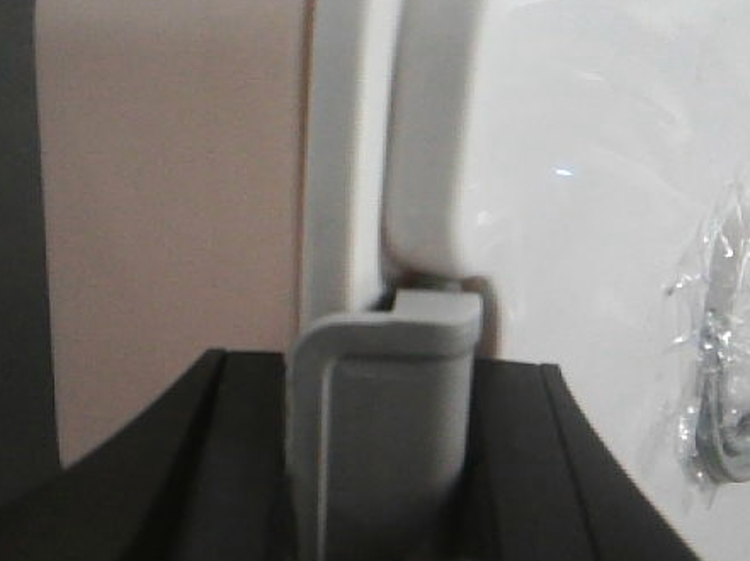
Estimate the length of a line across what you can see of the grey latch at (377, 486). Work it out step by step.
Physical span ≈ 1.8 cm
Endpoints: (292, 476), (450, 496)
Span in the image = √((450 - 292)² + (496 - 476)²) = 159 px
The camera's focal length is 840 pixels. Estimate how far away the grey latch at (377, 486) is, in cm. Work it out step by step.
Depth = focal length × physical span / span in the image = 840 × 1.8 / 159 = 9.5 cm
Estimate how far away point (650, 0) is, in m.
0.125
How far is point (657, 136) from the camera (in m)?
0.140
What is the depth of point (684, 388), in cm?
17.4
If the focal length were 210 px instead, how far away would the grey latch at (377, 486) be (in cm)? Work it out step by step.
Depth = focal length × physical span / span in the image = 210 × 1.8 / 159 = 2.4 cm
